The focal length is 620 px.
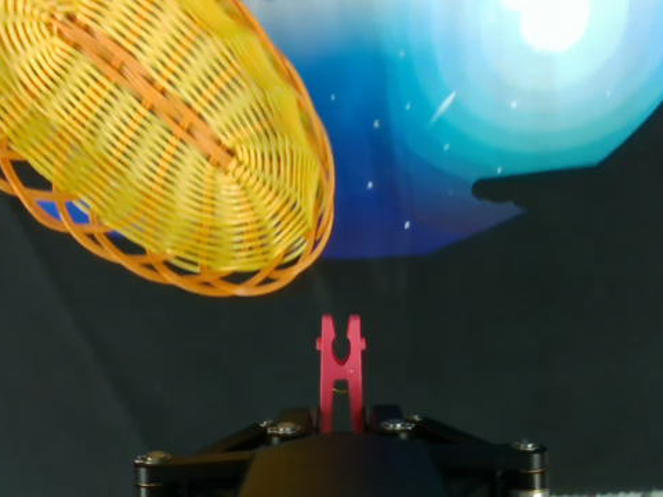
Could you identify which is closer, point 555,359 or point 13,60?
point 13,60

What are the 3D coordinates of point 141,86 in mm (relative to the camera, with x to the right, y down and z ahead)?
(-90, -77, 299)

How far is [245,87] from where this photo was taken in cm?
29.1

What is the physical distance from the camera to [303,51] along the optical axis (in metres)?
0.29

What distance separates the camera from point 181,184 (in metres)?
0.33

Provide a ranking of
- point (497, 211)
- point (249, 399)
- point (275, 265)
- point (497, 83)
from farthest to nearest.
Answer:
1. point (249, 399)
2. point (497, 211)
3. point (275, 265)
4. point (497, 83)

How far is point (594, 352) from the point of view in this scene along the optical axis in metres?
0.39

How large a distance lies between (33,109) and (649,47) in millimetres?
286

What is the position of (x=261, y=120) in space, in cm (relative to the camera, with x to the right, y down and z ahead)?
(-3.3, -6.1, 29.8)

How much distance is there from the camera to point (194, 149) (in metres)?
0.32

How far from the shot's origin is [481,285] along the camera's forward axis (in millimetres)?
365

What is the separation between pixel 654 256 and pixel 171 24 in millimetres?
277

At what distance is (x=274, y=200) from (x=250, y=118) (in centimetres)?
4.4

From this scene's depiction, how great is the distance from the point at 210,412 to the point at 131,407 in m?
0.06

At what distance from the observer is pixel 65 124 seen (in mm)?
309

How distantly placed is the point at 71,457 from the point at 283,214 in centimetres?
31.4

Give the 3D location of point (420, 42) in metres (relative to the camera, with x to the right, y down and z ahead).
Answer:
(0.041, -0.094, 0.285)

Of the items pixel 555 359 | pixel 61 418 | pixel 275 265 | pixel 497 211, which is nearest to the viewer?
pixel 275 265

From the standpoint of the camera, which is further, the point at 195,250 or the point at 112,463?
the point at 112,463

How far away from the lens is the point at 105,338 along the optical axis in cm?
41.7

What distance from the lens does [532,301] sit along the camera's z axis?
0.37 metres

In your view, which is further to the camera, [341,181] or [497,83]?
[341,181]

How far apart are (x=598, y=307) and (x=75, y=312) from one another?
325 millimetres
